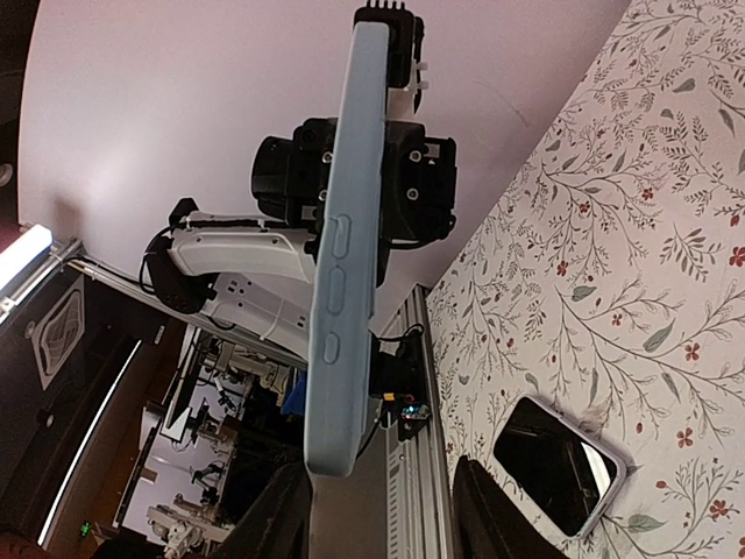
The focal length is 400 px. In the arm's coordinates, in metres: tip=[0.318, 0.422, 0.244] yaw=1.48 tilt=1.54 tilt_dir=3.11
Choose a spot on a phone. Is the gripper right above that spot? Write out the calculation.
Phone: at (562, 468)
Spot straight below the gripper: (379, 480)
Error right in the image ≈ -0.082 m (as if seen from straight overhead; perspective puts the point's pixel right of the landing spot)
Error up in the image ≈ 0.107 m
Image right, in the arm's axes = (cos(yaw), sin(yaw)) = (cos(1.48), sin(1.48)) = (0.091, 0.996)
Image up, in the arm's axes = (-sin(yaw), cos(yaw)) = (-0.996, 0.091)
Move = error right * image right + error up * image up = -0.082 * (0.091, 0.996) + 0.107 * (-0.996, 0.091) = (-0.114, -0.072) m
New position = tip + move = (0.318, 0.422) + (-0.114, -0.072) = (0.204, 0.350) m
Distance to move = sqrt((-0.114)^2 + (-0.072)^2) = 0.135 m
Lined up (within 0.02 m)? 0.135 >= 0.02, so no
